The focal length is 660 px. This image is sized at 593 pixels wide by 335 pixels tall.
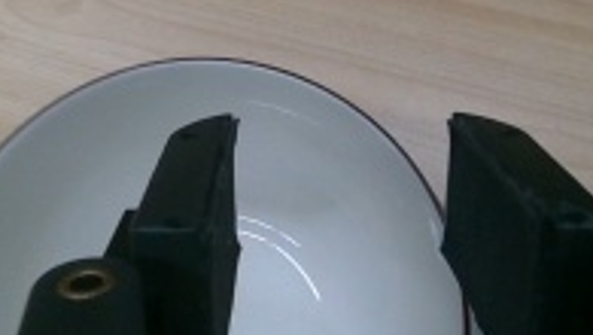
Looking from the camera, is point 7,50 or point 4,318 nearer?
point 4,318

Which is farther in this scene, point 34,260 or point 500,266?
point 34,260

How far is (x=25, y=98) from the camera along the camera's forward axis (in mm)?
229

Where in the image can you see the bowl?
(104, 214)

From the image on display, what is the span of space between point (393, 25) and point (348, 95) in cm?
3.4

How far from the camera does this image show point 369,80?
23.4 centimetres

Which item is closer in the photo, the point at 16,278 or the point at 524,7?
the point at 16,278

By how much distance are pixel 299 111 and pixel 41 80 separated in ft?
0.39

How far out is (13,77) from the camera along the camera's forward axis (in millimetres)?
231

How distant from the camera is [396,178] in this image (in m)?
0.15

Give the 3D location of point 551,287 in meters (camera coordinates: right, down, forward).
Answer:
(0.028, 0.013, 0.074)

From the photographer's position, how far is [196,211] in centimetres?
7.5

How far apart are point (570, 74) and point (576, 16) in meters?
0.03

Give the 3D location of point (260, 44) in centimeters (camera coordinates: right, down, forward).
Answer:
(-1.3, -4.5, 23.7)

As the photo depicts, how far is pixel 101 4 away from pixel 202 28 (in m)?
0.04

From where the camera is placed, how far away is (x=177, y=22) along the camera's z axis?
0.785 feet

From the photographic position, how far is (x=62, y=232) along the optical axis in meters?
0.17

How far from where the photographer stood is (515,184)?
79 millimetres
